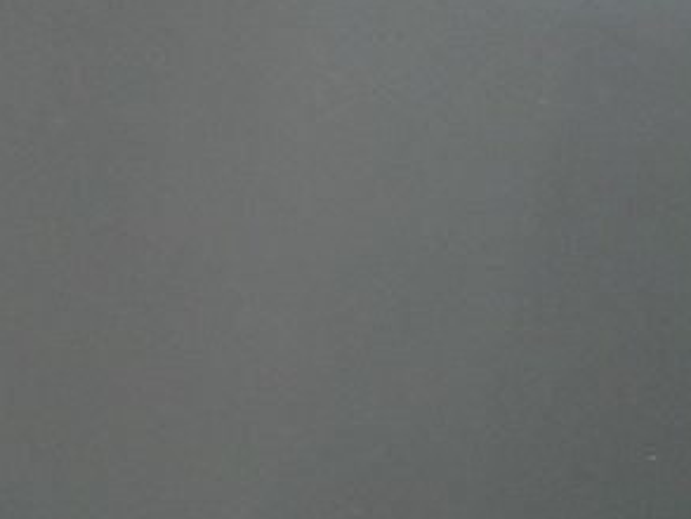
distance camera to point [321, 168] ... 0.401 m
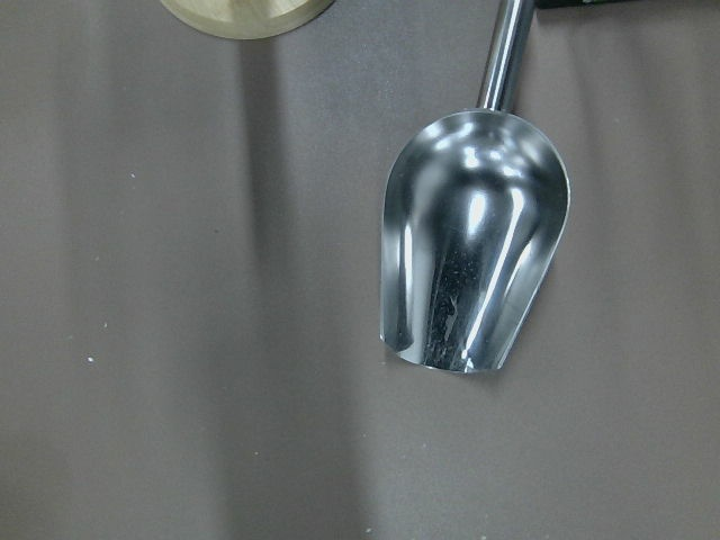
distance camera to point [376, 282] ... 0.319 m
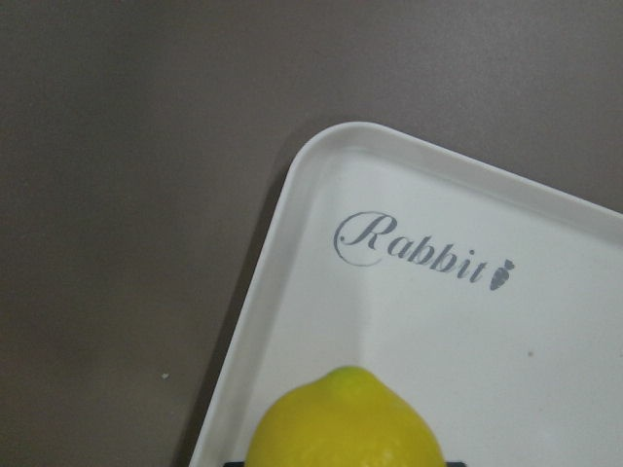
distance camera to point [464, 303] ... 0.212 m
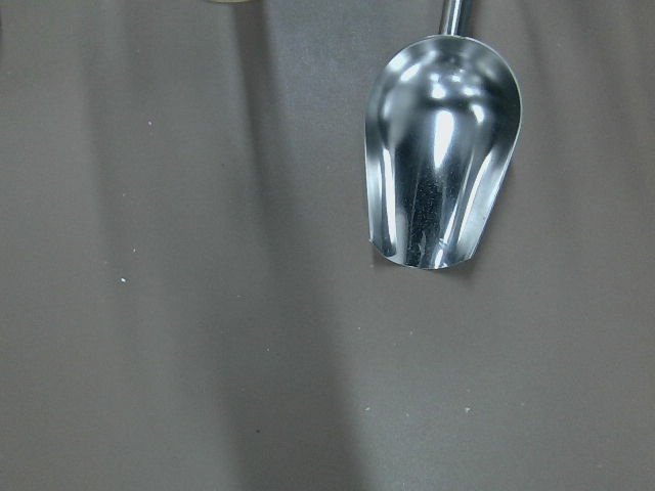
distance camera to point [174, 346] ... 0.345 m
